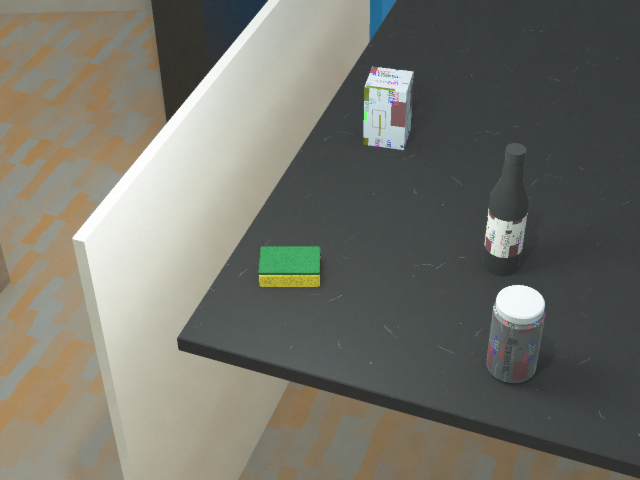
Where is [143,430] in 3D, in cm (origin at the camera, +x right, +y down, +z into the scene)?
(-31.4, 33.9, 195.0)

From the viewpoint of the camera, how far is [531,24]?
234.6cm

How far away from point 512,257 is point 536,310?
0.238 metres

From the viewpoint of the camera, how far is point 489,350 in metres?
1.578

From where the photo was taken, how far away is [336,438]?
8.664ft

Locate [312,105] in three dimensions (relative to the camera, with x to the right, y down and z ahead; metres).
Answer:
(-0.017, -0.300, 2.446)

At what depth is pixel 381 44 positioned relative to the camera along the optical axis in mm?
2293

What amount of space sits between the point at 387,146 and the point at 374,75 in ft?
0.442

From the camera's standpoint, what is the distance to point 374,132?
200.3 centimetres

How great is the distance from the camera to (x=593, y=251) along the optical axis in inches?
70.81

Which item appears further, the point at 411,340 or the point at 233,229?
the point at 233,229

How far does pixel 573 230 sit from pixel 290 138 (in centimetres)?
73.8

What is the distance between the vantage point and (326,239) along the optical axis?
6.003 ft

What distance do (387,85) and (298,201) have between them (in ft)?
0.865

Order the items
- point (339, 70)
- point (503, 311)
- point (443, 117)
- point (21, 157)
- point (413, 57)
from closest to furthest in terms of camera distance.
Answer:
point (503, 311)
point (443, 117)
point (413, 57)
point (339, 70)
point (21, 157)

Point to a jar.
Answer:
(515, 334)

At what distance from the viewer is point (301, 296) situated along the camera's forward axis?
172.8 centimetres

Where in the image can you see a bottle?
[507, 216]

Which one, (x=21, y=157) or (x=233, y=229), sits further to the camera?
(x=21, y=157)
